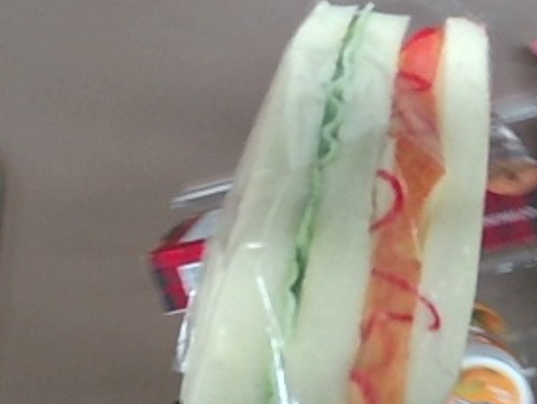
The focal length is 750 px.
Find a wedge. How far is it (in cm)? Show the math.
Pixel: (337, 331)
Endpoints: (192, 311), (463, 341)
Size in pixels = sqrt((463 - 192)^2 + (341 - 311)^2) = 273 px
Real size: about 4.9 cm
Depth = focal length * real size / size in pixels = 750 * 4.9 / 273 = 13.5 cm
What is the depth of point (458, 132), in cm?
16.0
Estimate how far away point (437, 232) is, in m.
0.145
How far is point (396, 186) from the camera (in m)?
0.149
